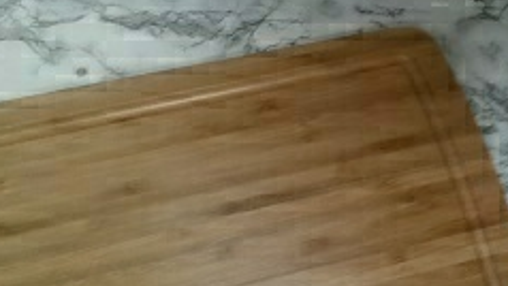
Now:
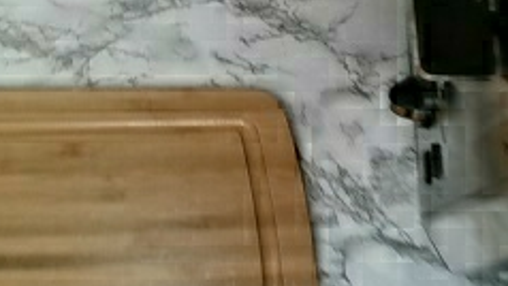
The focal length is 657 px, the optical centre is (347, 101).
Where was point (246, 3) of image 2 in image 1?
out of view
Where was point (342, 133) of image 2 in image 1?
[483, 54]
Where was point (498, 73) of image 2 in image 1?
out of view
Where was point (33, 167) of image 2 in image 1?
[237, 125]
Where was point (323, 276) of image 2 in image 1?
[498, 175]
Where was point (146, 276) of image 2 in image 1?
[355, 197]
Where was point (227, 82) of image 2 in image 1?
[372, 29]
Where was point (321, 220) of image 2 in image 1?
[483, 131]
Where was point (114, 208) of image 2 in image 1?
[313, 146]
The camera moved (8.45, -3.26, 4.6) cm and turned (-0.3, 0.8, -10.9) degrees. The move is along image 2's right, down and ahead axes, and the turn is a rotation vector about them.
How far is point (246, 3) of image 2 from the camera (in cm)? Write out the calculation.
In image 1: out of view, so can't triangulate
Depth ≈ 37.7 cm
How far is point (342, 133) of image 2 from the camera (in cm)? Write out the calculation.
In image 1: (483, 54)
Lens distortion: small
Corrected for the turn = (483, 54) rotated by (0.3, -0.8, 10.9) degrees = (480, 76)
Disparity in x = 480 - 342 = 138 px
Pixels from centre = 480 - 347 = 133 px
Depth = (focal length * move right - pixels from centre * move ahead) / disparity = (657 * 8.45 - 133 * 4.6) / 138 = (5551.65 - 611.8) / 138 = 4939.85 / 138 = 35.8 cm
